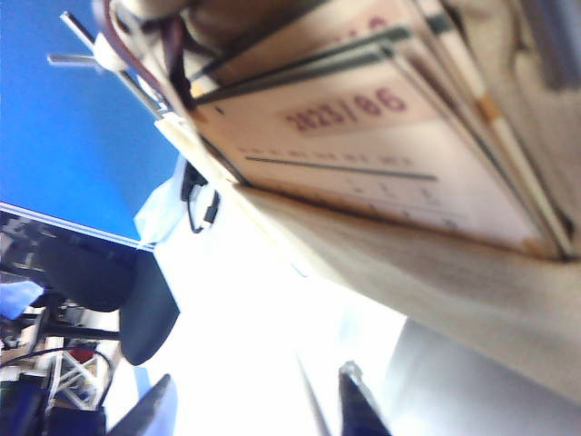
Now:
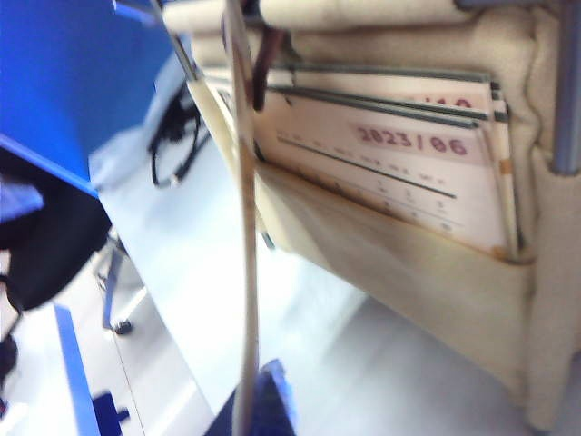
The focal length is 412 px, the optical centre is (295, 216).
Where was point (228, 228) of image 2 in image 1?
[257, 264]
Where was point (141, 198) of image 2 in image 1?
[184, 246]
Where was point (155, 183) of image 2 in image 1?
[193, 229]
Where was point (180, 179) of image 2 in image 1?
[212, 220]
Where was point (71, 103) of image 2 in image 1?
[106, 171]
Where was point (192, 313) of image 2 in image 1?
[237, 363]
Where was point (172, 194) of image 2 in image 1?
[208, 237]
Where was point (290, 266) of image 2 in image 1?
[317, 297]
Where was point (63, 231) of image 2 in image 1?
[154, 282]
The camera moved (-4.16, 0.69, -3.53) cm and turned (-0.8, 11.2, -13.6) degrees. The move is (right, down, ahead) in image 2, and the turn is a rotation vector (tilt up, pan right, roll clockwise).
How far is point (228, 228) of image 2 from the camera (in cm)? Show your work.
Match in image 1: (257, 264)
Lens distortion: small
Corrected for the turn = (257, 264) rotated by (0.8, -11.2, 13.6) degrees = (164, 240)
Parallax in x = 164 - 228 = -64 px
Pixels from centre = 164 - 295 = -131 px
Depth = (focal length * move right - pixels from centre * move ahead) / parallax = (412 * (-4.16) - (-131) * (-3.53)) / (-64) = (-1713.92 - 462.43) / (-64) = -2176.35 / (-64) = 34.0 cm
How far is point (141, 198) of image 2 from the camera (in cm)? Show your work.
Match in image 1: (184, 246)
Lens distortion: small
Corrected for the turn = (184, 246) rotated by (0.8, -11.2, 13.6) degrees = (89, 203)
Parallax in x = 89 - 141 = -52 px
Pixels from centre = 89 - 295 = -206 px
Depth = (focal length * move right - pixels from centre * move ahead) / parallax = (412 * (-4.16) - (-206) * (-3.53)) / (-52) = (-1713.92 - 727.18) / (-52) = -2441.1 / (-52) = 46.9 cm
